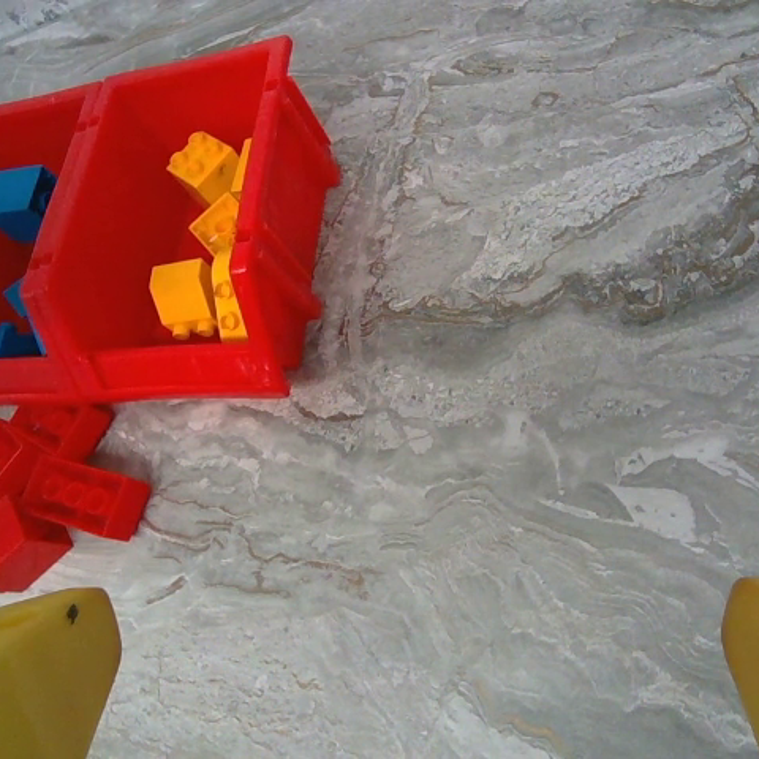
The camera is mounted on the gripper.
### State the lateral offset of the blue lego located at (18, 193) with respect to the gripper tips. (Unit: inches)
9.1 inches left.

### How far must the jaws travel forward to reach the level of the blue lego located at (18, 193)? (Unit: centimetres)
30.2 centimetres.

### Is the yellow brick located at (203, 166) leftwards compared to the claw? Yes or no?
Yes.

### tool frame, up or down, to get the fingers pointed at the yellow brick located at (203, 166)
Up.

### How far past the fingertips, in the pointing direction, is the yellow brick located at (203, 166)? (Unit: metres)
0.303 metres.

